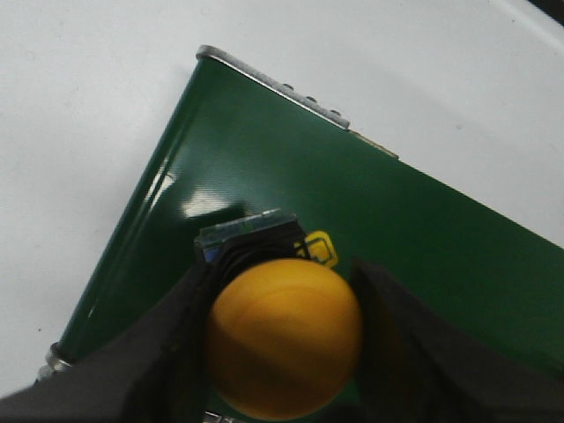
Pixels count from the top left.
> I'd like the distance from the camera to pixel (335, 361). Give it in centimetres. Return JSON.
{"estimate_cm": 10.0}
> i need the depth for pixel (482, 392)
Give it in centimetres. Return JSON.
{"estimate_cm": 6.3}
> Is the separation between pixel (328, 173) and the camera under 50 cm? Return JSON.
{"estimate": true}
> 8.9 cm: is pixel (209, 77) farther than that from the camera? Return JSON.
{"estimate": true}
